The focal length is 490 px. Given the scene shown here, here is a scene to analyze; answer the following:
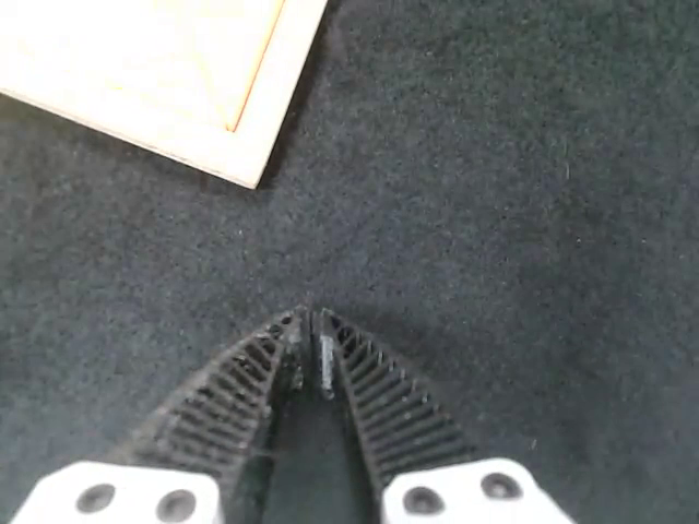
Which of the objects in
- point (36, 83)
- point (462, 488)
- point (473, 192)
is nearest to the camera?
point (462, 488)

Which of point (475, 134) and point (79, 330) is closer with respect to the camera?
point (79, 330)

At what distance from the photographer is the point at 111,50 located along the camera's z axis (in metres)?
0.122

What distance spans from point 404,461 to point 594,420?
92 mm

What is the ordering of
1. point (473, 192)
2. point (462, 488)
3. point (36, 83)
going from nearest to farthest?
point (462, 488) → point (36, 83) → point (473, 192)

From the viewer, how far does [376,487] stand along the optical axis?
77 millimetres

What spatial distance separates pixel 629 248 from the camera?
15.0cm

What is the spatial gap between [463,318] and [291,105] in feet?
0.249

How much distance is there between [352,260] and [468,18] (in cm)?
7.9

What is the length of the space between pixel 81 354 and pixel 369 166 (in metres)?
0.088

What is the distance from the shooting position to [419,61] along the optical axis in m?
0.142

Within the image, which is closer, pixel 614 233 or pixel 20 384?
pixel 20 384

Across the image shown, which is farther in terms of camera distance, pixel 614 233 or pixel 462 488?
pixel 614 233

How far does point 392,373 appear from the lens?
102 mm

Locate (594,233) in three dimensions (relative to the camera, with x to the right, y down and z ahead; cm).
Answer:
(7.5, -0.6, 14.8)

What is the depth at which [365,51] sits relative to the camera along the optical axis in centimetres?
13.9

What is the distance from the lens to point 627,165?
0.497ft

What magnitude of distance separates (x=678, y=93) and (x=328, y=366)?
140 mm

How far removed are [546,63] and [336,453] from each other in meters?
0.127

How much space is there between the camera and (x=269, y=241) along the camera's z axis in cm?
13.1

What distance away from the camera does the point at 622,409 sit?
14.7cm

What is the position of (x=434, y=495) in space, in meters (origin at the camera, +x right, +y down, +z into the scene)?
(0.013, 0.036, 0.074)

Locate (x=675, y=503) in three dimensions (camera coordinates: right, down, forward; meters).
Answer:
(0.100, 0.075, 0.149)
